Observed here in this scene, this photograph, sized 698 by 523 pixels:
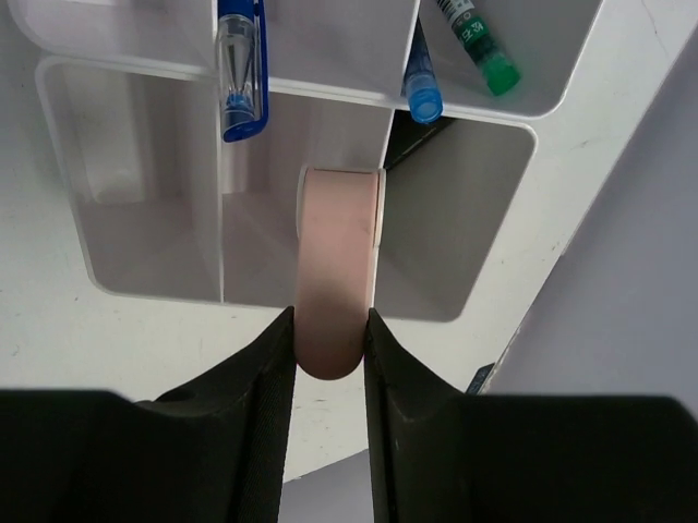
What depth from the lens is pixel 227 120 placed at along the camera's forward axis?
11.3 cm

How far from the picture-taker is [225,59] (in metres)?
0.113

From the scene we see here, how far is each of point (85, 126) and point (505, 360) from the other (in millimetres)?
603

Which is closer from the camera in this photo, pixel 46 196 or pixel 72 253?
pixel 46 196

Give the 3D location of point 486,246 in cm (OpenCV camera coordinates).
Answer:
(5.6, -0.9, 17.4)

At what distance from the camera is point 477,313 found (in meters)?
0.491

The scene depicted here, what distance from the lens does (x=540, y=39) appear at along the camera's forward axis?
0.135 m

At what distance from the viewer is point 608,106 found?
36.7cm

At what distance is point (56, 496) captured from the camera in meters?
0.031

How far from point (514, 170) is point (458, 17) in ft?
0.183

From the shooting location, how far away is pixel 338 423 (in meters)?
0.506

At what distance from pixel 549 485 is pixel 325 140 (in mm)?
166

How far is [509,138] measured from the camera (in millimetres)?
153

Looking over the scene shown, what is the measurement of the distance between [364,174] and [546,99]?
0.065m

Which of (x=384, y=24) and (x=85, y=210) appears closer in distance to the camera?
(x=384, y=24)

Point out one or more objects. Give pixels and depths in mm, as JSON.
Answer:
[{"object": "white tray", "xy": [141, 218], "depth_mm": 219}]

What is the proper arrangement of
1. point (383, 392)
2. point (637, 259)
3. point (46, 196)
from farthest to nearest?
point (637, 259), point (46, 196), point (383, 392)

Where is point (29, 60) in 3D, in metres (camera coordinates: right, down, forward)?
(-0.132, -0.086, 0.175)
